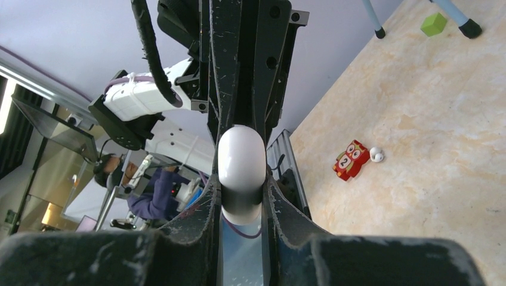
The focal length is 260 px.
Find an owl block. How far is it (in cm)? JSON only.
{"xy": [355, 156], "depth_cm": 45.9}
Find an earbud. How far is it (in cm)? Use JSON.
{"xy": [376, 155], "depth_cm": 42.6}
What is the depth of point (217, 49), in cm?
16.9
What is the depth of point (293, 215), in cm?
8.9
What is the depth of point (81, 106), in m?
0.787
